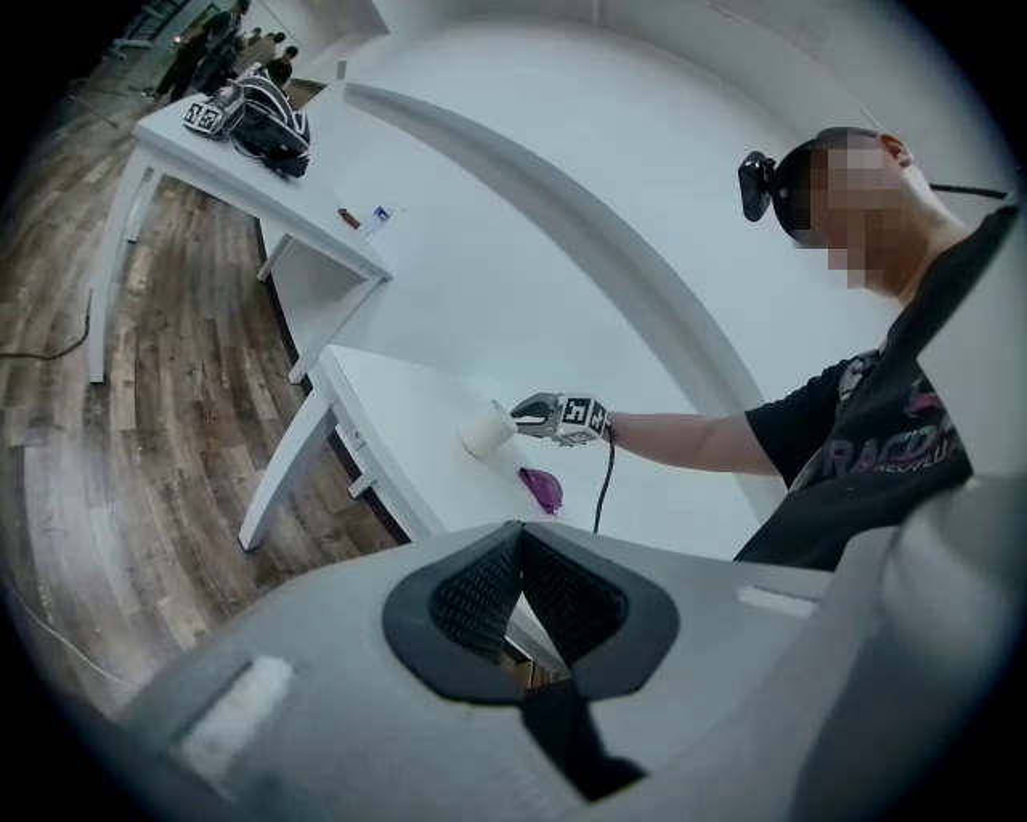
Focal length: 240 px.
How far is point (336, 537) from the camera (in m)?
0.710
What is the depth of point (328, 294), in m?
0.926
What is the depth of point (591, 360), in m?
0.781
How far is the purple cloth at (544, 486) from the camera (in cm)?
59.7
